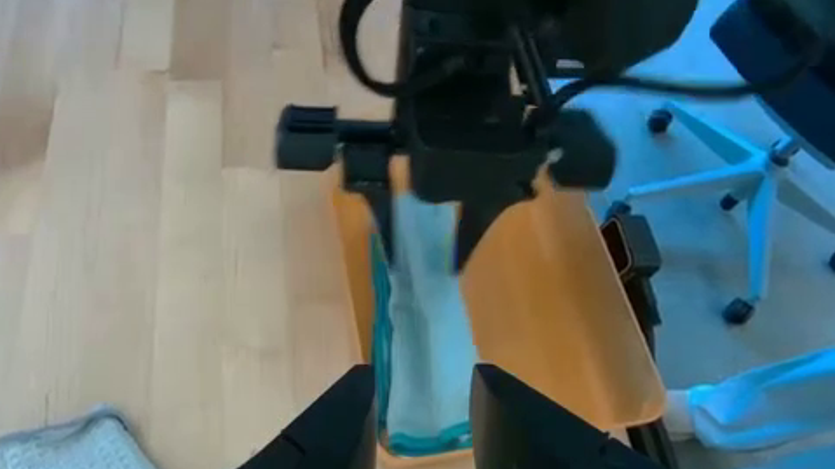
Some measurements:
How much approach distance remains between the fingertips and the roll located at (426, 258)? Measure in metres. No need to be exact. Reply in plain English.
In the pointing direction, the distance still to close between the jaws and the roll located at (426, 258) is 0.30 metres.
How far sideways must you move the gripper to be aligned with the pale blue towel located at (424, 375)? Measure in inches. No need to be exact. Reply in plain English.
The lateral move that lines the hand up with the pale blue towel located at (424, 375) is 1 inch to the right.
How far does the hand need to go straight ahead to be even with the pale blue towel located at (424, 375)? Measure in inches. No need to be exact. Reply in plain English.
Moving straight along its axis, the tool tip reaches the level of the pale blue towel located at (424, 375) after 9 inches.
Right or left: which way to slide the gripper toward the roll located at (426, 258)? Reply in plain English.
Aligning the TCP with the roll located at (426, 258) requires a shift to the right.
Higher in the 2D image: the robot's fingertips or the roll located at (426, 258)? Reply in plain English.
The roll located at (426, 258) is higher in the 2D image.
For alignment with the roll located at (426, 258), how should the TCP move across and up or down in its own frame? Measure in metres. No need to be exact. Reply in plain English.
The in-plane displacement from the gripper axis to the roll located at (426, 258) amounts to 0.03 metres to the right and 0.05 metres down.
